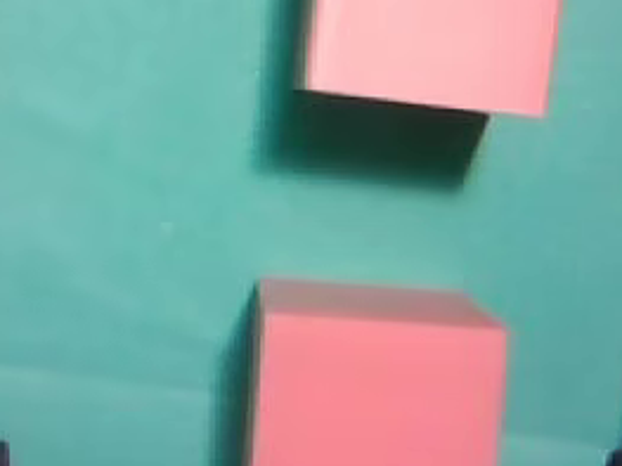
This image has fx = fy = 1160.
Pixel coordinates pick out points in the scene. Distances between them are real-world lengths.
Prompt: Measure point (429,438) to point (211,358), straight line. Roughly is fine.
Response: 4 centimeters

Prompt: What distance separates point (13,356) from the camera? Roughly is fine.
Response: 17 centimeters

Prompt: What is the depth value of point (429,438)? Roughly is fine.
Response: 14 centimeters

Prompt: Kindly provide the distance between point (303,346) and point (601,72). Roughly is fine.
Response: 6 centimeters

